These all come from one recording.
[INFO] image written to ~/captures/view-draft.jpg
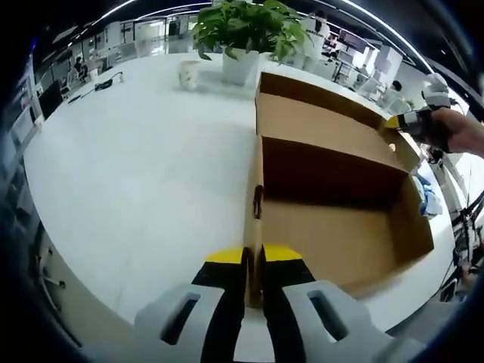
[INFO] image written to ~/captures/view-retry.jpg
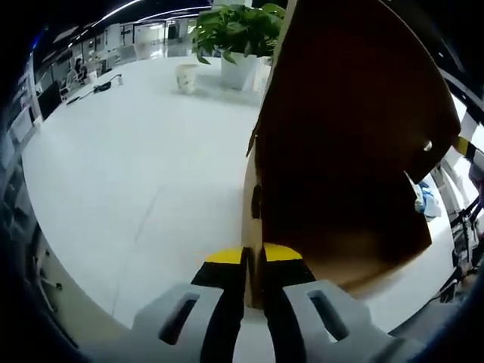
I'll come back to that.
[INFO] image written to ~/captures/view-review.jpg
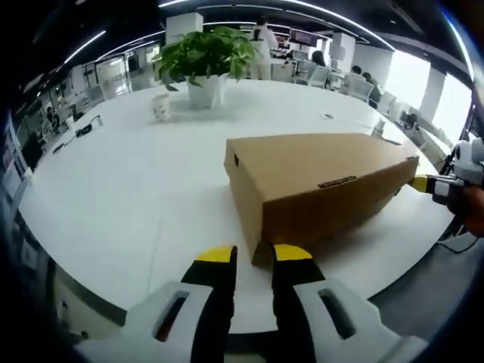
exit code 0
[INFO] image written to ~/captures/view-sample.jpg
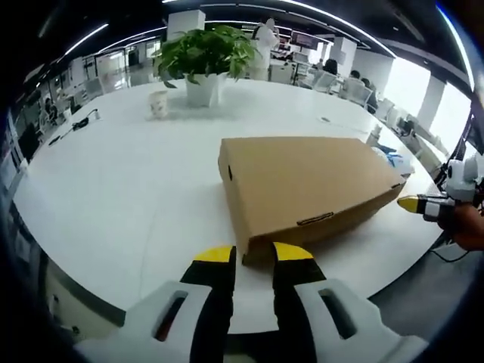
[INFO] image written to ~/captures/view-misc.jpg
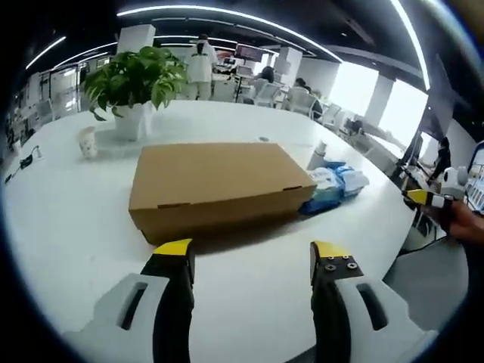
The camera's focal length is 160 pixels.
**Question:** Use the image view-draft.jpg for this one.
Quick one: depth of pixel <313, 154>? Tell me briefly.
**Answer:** 163 millimeters.

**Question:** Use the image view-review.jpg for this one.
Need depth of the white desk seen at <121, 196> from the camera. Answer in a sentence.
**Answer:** The white desk seen at <121, 196> sits about 241 millimeters away.

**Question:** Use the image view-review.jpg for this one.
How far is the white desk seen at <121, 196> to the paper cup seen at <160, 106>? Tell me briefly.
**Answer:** Roughly 317 millimeters in a straight line.

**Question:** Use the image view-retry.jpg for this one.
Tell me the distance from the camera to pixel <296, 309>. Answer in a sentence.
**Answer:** Its depth is about 43 millimeters.

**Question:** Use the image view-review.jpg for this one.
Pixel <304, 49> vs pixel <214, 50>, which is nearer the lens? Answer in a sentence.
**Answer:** The closer one is pixel <214, 50>.

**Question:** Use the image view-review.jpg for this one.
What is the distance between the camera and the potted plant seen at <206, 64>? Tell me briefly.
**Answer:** Around 390 millimeters.

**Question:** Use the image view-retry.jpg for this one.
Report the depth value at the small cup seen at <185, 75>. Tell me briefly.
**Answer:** Roughly 359 millimeters.

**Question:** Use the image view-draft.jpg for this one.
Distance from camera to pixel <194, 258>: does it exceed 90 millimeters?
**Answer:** Yep

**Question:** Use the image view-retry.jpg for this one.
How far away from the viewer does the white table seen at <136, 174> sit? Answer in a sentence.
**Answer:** The white table seen at <136, 174> sits about 209 millimeters away.

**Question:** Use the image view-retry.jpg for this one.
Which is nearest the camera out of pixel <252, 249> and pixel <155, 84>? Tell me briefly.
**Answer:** Pixel <252, 249>, it seems.

